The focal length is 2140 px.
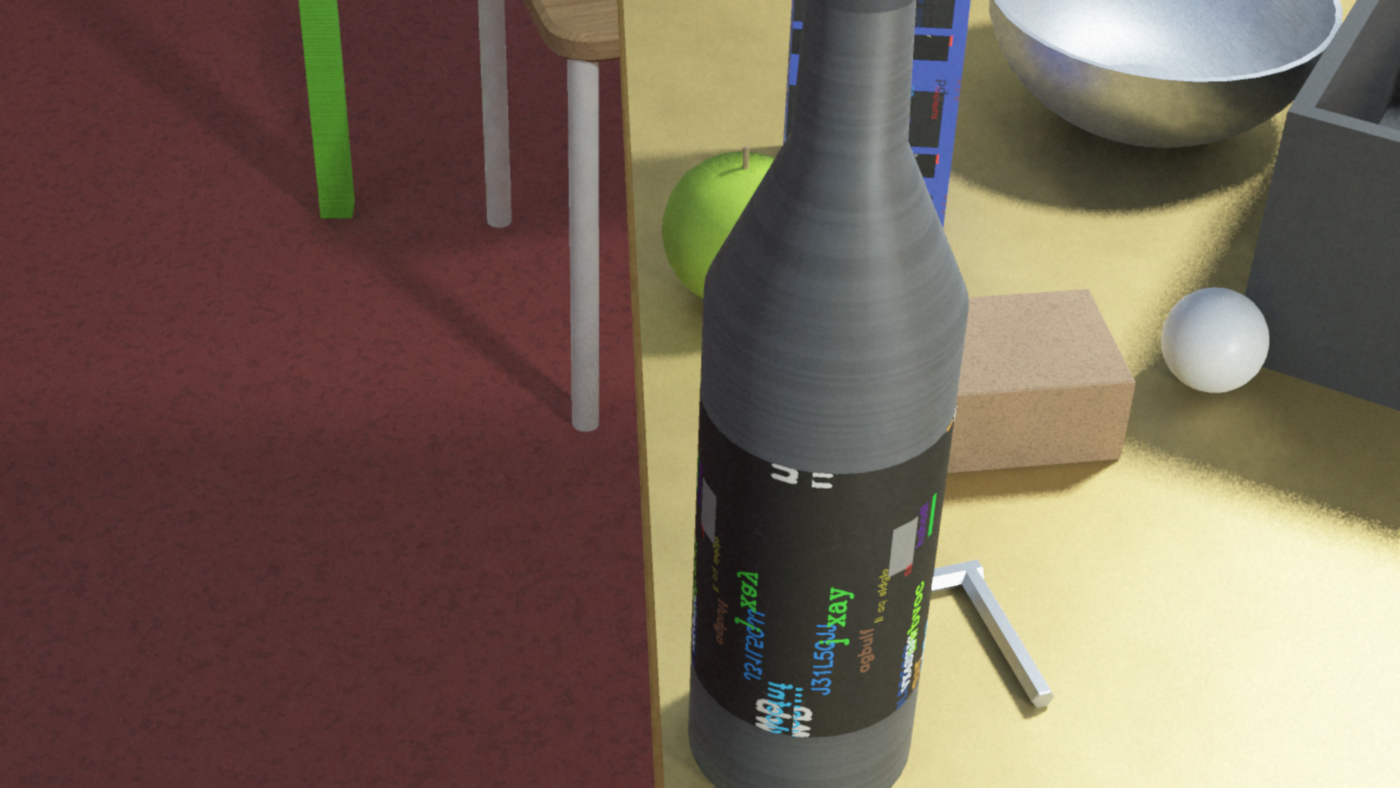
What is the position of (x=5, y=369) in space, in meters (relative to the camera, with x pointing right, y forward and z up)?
(-0.727, 2.244, 0.026)

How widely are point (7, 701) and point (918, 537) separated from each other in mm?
1433

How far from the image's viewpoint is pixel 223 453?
84.62 inches

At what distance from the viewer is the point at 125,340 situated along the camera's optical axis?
7.505 feet

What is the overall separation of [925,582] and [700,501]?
7.4 centimetres

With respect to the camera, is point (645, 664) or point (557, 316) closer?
point (645, 664)

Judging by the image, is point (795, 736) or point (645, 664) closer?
point (795, 736)

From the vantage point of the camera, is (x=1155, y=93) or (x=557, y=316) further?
(x=557, y=316)

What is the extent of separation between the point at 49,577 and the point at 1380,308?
146.4 cm

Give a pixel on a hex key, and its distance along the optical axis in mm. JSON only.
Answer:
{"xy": [996, 625], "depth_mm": 763}

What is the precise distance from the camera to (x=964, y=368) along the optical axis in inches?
32.45

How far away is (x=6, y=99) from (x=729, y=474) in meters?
2.245

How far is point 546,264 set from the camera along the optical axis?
7.930ft

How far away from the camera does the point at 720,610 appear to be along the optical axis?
660mm

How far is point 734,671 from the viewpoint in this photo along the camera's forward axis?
670 mm

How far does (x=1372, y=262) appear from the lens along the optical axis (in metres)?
0.844

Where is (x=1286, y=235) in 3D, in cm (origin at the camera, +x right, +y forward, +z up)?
(23.4, 85.6, 6.3)

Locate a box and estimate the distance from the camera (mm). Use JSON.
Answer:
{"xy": [1039, 384], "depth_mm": 818}

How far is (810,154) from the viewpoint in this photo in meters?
0.571
